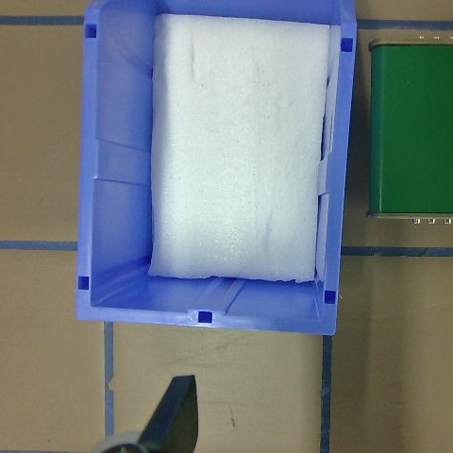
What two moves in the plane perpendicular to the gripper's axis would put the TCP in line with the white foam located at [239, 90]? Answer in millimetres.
68 mm left, 162 mm up
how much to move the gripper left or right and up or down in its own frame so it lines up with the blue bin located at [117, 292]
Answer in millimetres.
165 mm left, 22 mm down
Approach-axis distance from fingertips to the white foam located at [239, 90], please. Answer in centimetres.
around 28.9 cm
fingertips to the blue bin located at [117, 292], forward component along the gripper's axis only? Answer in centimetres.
around 21.2 cm
